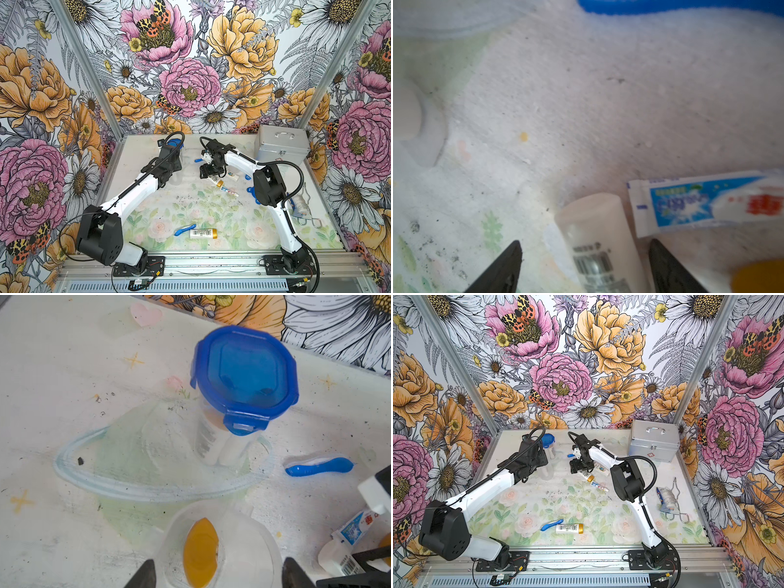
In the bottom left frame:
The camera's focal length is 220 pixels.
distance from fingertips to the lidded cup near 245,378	12.8 centimetres
